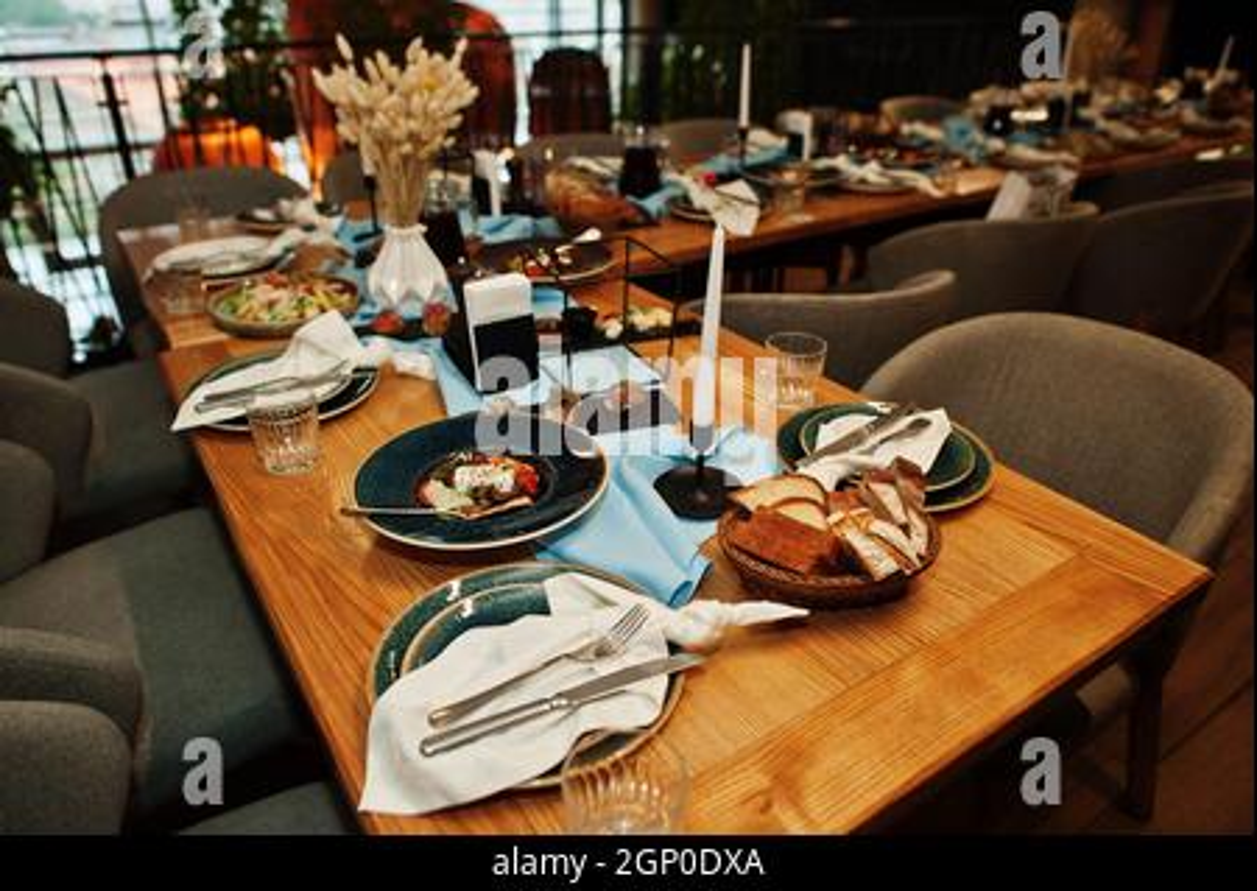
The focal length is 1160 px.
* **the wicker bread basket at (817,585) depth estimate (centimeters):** 100.7
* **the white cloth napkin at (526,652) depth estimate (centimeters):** 95.0
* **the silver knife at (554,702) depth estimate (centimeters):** 91.2
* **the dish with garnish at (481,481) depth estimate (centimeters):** 116.8
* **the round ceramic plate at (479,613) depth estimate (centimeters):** 100.9
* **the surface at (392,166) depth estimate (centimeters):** 156.7
